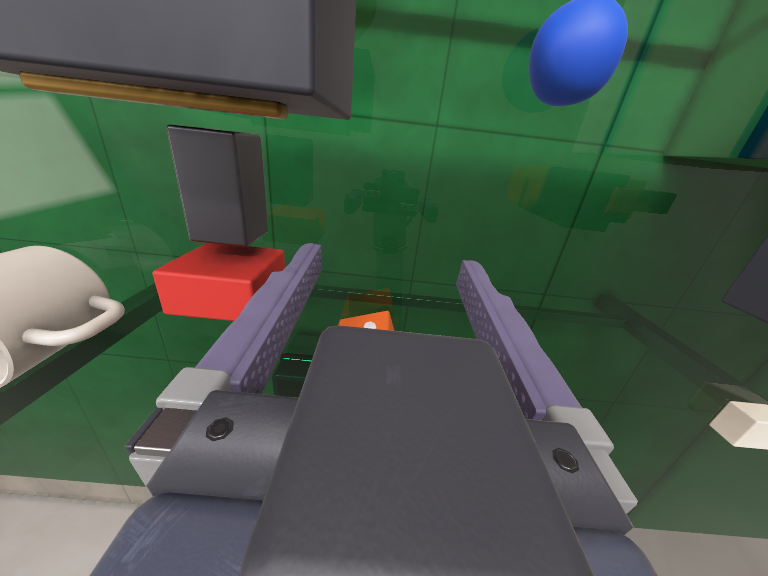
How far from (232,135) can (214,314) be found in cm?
9.6

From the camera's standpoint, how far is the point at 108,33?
0.263 ft

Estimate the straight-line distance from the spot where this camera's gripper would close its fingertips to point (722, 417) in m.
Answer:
0.43

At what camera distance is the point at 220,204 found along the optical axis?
6.14 inches

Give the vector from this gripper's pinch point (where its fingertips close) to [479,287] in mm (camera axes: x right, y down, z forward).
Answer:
(42, 13, -31)

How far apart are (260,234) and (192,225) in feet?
0.12

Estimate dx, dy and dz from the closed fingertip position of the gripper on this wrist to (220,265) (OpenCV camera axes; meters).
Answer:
(-0.100, 0.000, -0.001)

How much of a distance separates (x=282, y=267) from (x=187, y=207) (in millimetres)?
65

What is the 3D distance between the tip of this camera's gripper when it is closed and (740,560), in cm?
213.9

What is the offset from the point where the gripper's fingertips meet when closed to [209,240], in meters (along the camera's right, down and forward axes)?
(-0.105, -0.014, -0.003)

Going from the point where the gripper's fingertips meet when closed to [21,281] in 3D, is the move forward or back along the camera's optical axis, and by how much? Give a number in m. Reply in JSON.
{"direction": "forward", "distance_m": 0.046}

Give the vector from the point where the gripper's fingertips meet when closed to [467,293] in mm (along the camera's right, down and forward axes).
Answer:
(39, 16, -21)

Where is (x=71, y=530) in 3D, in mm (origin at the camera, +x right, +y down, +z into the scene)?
(-1779, 1380, 1625)

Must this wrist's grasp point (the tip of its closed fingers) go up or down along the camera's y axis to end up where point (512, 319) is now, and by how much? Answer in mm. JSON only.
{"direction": "down", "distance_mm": 26}

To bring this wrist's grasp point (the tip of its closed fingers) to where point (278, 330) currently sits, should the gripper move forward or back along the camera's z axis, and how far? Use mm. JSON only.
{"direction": "back", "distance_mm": 64}

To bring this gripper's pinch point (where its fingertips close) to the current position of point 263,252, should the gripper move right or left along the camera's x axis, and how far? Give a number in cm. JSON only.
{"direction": "left", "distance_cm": 8.5}

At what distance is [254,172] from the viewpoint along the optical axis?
6.54 inches

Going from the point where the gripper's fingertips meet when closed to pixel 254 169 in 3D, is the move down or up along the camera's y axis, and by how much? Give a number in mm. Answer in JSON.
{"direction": "up", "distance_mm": 55}

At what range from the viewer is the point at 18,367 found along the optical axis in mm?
209

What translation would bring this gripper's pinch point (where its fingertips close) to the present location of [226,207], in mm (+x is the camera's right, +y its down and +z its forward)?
(-90, -31, -12)
